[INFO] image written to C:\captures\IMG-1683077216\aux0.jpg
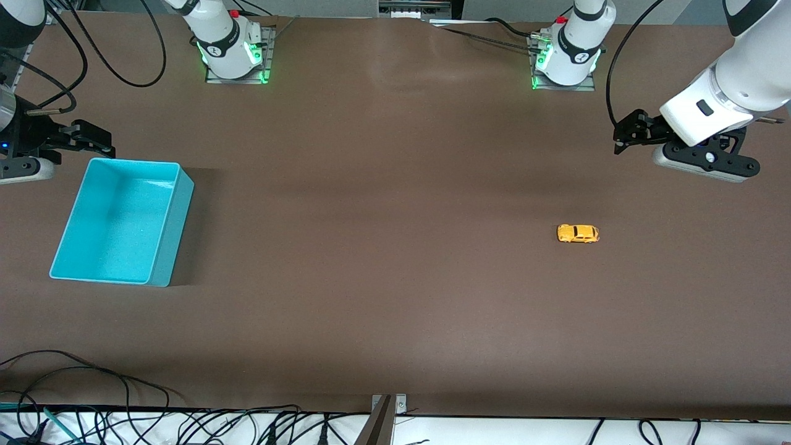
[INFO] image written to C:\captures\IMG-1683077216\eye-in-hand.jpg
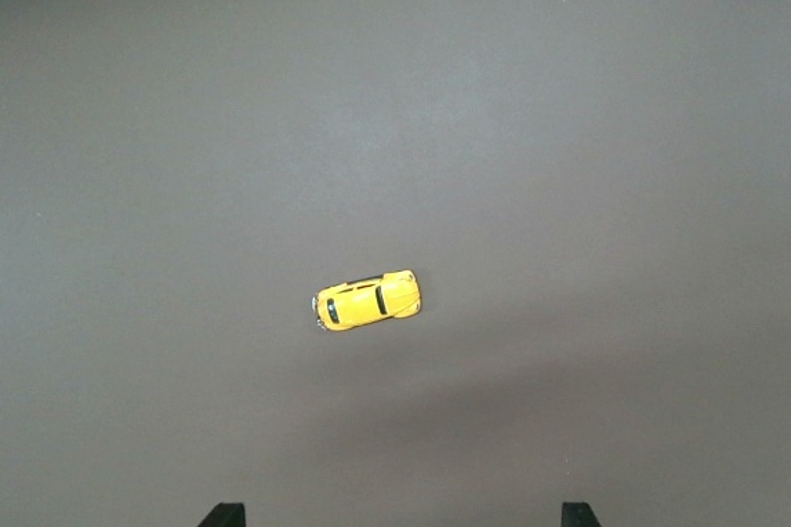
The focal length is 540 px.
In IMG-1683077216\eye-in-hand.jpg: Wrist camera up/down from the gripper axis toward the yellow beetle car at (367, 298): Up
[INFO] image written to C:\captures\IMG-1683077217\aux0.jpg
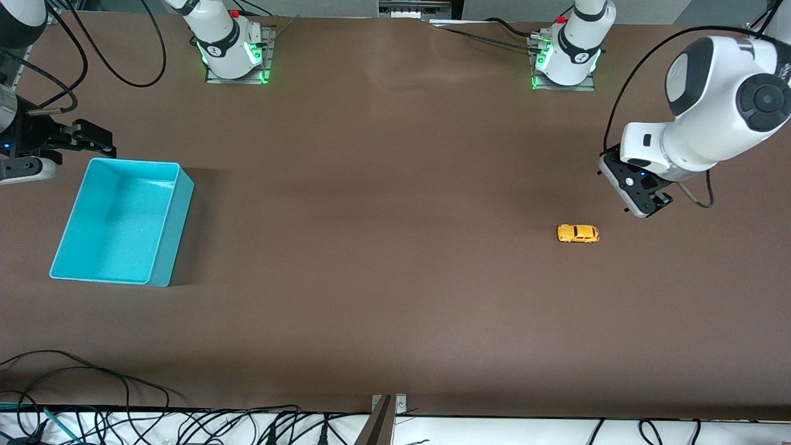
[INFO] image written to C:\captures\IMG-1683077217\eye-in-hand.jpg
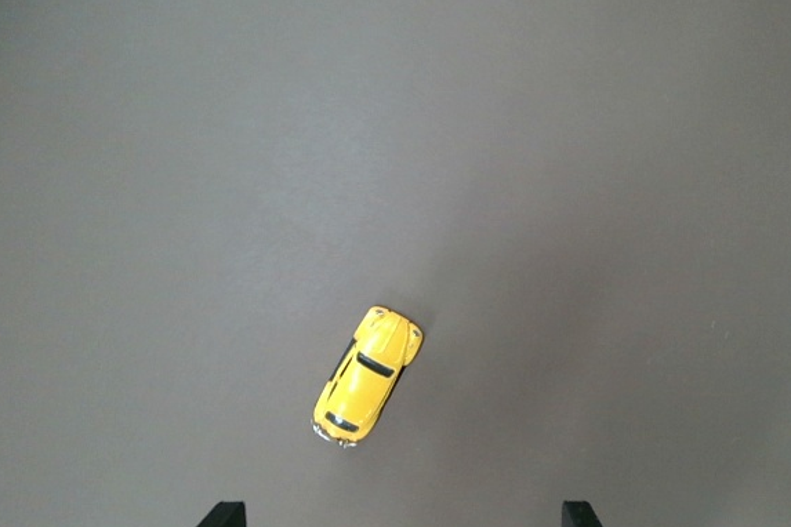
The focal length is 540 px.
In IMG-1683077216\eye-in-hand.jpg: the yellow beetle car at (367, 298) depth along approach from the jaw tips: 37.6 centimeters
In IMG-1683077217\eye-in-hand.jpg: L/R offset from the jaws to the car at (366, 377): 4.2 centimeters left
